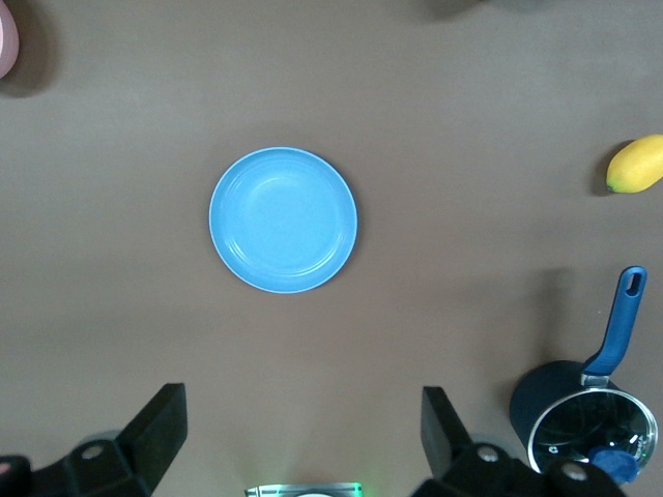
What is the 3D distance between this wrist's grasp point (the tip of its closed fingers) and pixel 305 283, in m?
0.406

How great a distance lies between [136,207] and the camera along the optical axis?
0.563 meters

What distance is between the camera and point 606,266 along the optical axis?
569 millimetres

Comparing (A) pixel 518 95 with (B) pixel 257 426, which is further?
(B) pixel 257 426

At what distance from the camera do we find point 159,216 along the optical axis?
0.566 m

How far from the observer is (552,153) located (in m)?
0.533

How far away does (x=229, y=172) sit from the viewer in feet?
1.729

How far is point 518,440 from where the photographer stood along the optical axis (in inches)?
25.41

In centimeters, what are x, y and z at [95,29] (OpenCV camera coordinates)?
(-30.4, -28.2, 50.7)

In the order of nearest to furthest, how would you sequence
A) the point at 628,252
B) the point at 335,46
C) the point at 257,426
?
the point at 335,46, the point at 628,252, the point at 257,426

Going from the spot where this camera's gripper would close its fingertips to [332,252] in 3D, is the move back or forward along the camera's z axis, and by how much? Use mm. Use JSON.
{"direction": "forward", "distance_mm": 398}

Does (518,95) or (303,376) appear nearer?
(518,95)

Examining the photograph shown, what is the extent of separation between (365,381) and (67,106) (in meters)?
0.575

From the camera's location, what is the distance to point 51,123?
1.762 ft

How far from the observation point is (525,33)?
0.498 metres

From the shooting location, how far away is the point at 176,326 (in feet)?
1.993

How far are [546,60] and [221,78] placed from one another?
0.417 meters

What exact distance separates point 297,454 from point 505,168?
54.9 cm

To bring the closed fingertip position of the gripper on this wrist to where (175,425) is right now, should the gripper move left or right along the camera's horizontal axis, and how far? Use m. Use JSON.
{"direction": "left", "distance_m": 0.045}

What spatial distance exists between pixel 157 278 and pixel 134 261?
0.041 m

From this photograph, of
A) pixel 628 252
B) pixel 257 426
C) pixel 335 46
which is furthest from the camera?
pixel 257 426

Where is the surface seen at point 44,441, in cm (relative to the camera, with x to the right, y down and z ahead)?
(-48.6, 32.1, 66.6)

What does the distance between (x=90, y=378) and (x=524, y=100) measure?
0.760 m

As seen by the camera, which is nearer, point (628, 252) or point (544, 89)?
point (544, 89)

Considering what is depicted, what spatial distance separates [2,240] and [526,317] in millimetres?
778

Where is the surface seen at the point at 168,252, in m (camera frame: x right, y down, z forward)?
(-0.240, 0.003, 0.578)

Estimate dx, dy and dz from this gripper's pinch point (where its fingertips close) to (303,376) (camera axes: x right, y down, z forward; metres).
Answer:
(-0.038, 0.137, 0.461)
